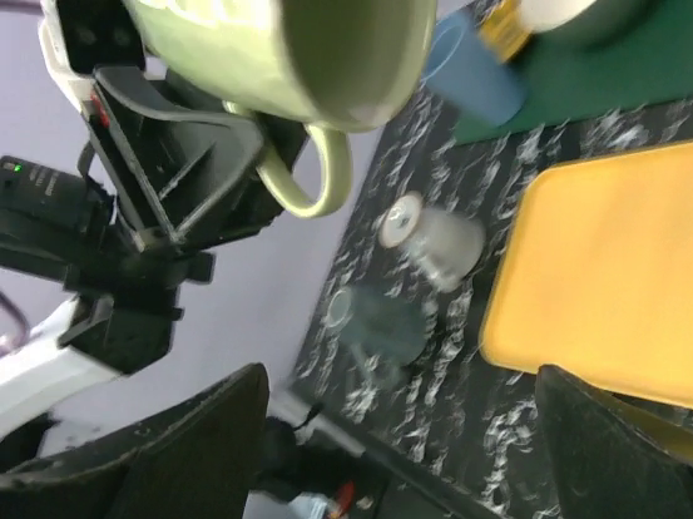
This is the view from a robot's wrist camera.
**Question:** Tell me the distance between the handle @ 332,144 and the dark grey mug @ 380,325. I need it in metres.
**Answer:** 0.398 metres

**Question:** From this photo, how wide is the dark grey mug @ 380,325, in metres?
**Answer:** 0.088 metres

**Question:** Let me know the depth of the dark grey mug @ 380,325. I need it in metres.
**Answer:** 0.581 metres

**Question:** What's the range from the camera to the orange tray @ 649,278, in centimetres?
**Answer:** 41.2 centimetres

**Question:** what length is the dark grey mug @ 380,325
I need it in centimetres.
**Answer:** 12.9 centimetres

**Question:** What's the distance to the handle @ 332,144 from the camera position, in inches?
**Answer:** 7.5 inches

